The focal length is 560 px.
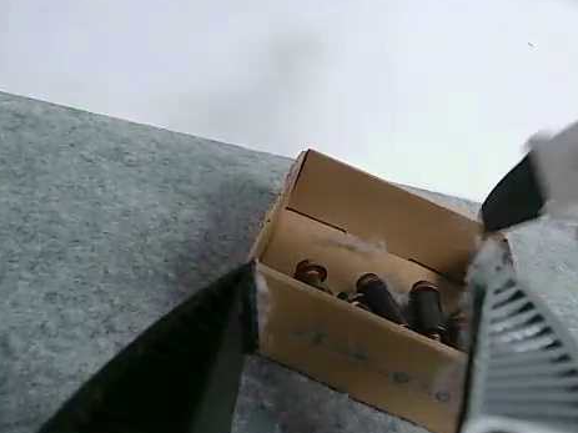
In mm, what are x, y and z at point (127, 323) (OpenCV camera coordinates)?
(-77, 51, 273)

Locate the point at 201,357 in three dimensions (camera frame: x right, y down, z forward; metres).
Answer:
(-0.015, 0.025, 0.101)

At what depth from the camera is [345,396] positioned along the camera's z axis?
0.925 feet

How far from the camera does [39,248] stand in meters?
0.294

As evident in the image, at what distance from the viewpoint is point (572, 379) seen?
0.088 meters

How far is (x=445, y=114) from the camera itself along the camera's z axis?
1.634ft

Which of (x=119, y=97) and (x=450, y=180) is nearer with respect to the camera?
(x=119, y=97)

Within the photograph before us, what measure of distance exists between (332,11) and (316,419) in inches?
11.68

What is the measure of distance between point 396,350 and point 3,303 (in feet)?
0.592

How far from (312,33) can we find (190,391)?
37.8cm

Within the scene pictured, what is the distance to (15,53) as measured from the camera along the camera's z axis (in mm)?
382

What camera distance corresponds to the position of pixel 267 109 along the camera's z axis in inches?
18.06

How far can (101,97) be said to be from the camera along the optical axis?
1.375ft

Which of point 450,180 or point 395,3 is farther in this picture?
point 450,180

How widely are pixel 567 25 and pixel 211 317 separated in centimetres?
47.6

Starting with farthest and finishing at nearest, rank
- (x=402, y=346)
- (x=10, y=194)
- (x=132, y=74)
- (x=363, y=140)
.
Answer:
1. (x=363, y=140)
2. (x=132, y=74)
3. (x=10, y=194)
4. (x=402, y=346)

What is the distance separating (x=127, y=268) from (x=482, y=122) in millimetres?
352

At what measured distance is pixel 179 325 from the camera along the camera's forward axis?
108 millimetres

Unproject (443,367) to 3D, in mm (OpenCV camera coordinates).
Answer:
(72, 71, 268)

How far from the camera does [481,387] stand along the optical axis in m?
0.089

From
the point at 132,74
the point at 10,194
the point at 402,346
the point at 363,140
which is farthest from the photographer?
the point at 363,140

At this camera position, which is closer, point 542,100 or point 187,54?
point 187,54

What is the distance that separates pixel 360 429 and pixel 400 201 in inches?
6.83
